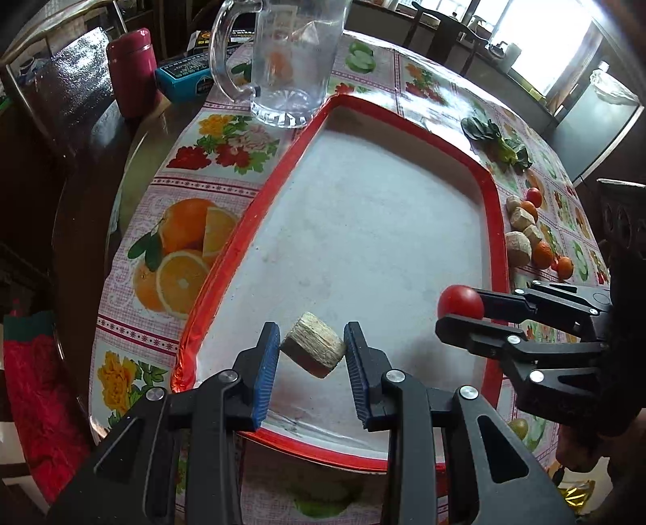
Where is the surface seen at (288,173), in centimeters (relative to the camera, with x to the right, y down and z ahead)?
(-1.7, -6.8, 17.5)

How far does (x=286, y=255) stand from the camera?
0.167 m

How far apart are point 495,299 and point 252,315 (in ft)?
0.518

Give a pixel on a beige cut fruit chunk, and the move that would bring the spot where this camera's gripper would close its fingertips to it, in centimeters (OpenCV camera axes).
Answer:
(314,349), offset (0.2, 0.2, -2.5)

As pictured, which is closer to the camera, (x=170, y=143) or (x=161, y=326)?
(x=161, y=326)

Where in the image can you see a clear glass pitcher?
[283, 61]

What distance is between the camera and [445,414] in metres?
0.062

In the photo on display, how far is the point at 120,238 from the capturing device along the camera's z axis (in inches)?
5.98

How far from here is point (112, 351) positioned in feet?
0.390

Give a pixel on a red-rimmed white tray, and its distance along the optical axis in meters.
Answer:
(259, 210), 0.153 meters

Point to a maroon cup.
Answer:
[133, 71]

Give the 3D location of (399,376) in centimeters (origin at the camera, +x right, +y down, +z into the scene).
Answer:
(3.1, 3.9, 7.7)

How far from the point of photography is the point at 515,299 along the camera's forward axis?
0.395 feet

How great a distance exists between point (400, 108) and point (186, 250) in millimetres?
322

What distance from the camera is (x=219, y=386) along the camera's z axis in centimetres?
7.2

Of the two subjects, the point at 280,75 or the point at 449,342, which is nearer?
the point at 449,342

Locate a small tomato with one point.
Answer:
(534, 197)

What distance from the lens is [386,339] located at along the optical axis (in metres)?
0.157

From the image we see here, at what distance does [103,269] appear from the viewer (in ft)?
0.477

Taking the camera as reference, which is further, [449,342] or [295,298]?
[295,298]

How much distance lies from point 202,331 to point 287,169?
0.125 meters

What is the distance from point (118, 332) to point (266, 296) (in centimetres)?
10.7
